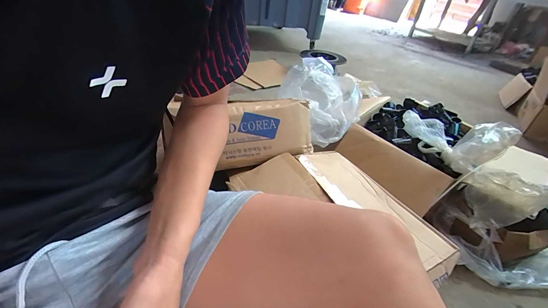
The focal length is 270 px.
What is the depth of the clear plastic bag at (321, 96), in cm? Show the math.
Edges: (294, 65), (345, 133)
Physical size ≈ 25.6 cm
Apparent size = √((345 - 294)² + (133 - 65)²) = 85 px
Distance = focal length · physical size / apparent size = 270 · 25.6 / 85 = 81.3 cm
